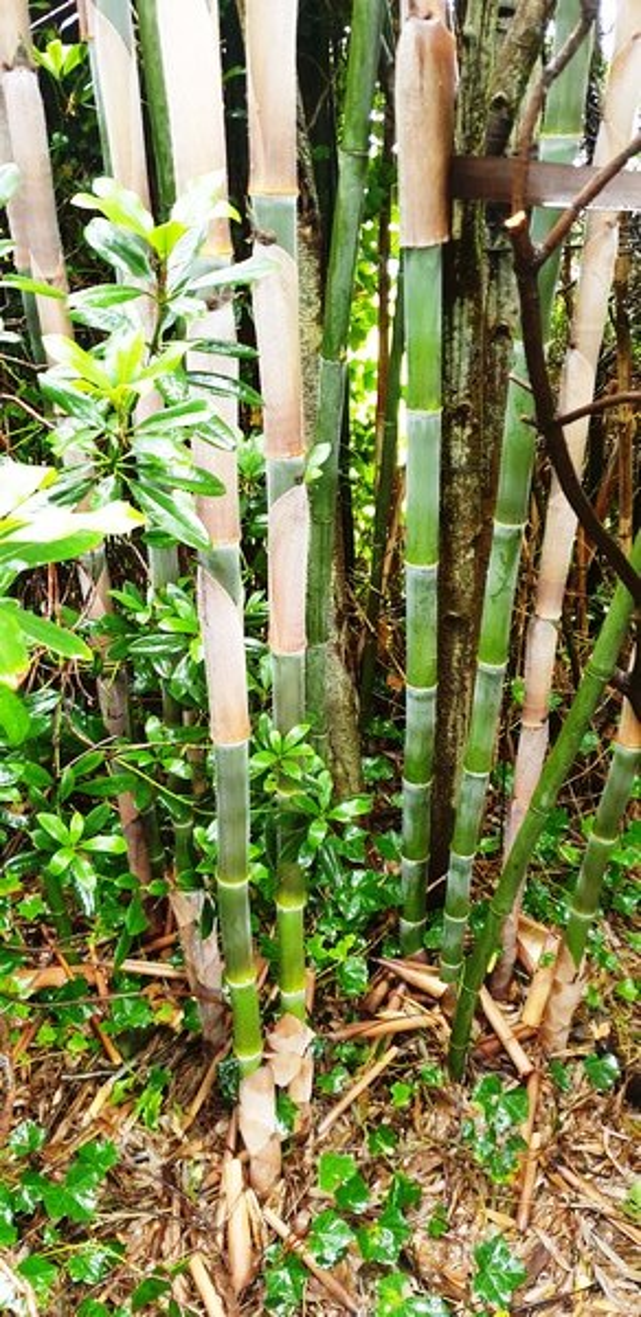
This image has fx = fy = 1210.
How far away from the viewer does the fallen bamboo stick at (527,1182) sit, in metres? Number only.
2.009
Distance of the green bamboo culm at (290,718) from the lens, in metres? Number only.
1.733
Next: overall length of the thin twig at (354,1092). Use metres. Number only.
0.201
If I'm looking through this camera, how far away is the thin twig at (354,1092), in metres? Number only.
2.093
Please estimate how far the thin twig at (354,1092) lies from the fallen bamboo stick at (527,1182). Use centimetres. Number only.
32.1
